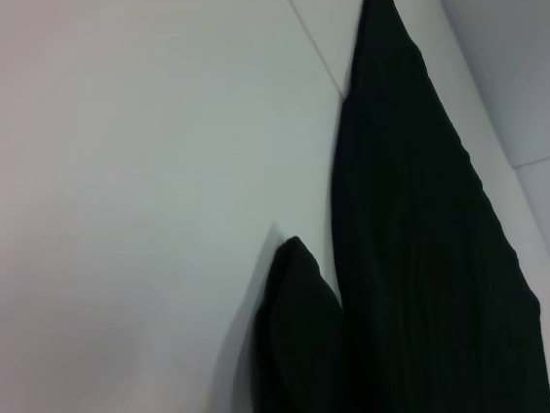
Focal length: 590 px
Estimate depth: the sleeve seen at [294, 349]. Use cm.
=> About 24.6 centimeters.
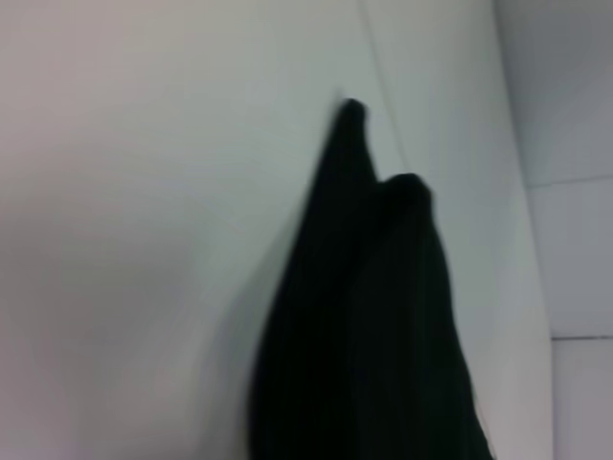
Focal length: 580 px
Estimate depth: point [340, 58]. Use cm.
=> About 29.6 centimeters.
